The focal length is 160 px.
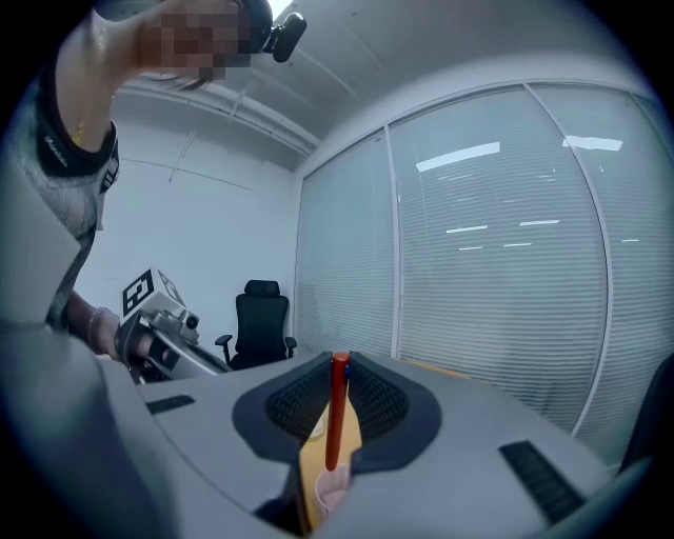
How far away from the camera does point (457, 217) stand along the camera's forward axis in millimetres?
677

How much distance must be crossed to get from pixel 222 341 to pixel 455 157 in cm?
193.9

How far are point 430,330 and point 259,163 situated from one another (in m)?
2.326

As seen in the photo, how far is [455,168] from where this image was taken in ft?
2.206

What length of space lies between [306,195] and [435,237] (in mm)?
1394

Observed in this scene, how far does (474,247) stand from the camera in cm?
61.7

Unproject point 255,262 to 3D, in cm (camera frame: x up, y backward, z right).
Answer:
(8.9, -158.5, -88.8)

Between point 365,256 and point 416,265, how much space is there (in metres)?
0.345

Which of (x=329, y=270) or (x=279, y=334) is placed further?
(x=279, y=334)

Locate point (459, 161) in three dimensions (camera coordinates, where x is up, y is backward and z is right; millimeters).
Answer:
(608, -653, 672)

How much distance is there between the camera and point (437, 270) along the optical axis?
739 mm

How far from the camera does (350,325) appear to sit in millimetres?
1085

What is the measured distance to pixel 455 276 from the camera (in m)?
0.674

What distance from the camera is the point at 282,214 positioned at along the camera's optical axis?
1.811 meters

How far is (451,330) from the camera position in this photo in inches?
25.87

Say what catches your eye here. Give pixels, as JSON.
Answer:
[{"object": "pink holder", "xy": [331, 495]}]

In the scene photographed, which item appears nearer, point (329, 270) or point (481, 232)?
point (481, 232)

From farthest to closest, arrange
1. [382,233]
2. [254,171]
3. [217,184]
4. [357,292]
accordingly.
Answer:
[254,171], [217,184], [357,292], [382,233]
